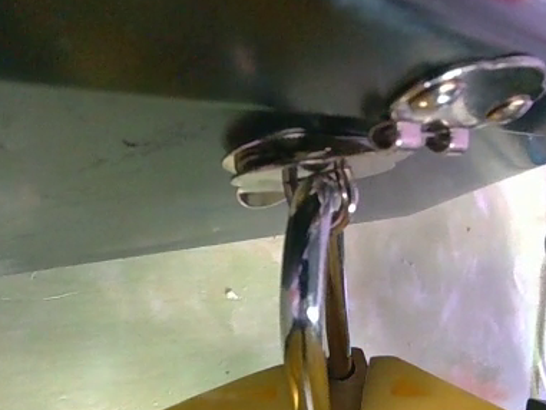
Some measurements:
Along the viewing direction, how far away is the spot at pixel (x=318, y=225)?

I'd say 71 mm.

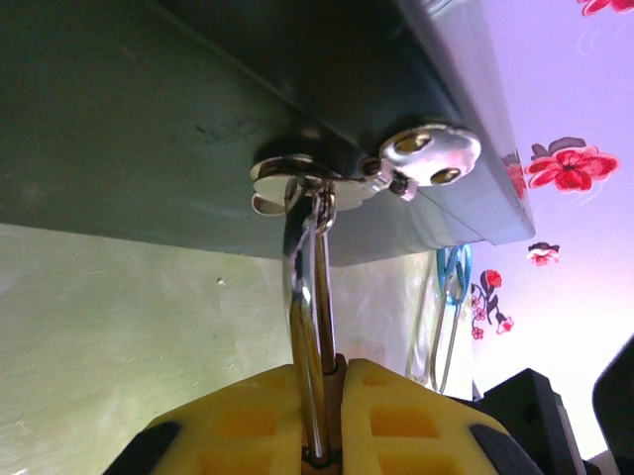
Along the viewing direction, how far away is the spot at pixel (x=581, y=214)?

I'd say 585 mm.

